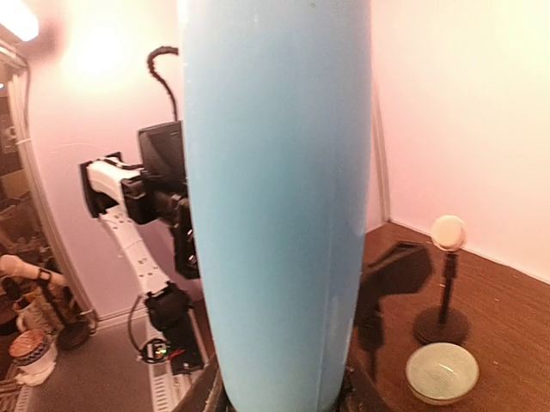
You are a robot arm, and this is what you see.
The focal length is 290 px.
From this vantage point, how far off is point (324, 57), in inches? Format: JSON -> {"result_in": 1.4}
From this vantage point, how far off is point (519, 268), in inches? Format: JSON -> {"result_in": 21.6}
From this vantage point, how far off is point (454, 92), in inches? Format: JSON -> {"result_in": 24.8}
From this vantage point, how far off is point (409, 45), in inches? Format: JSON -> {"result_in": 27.8}
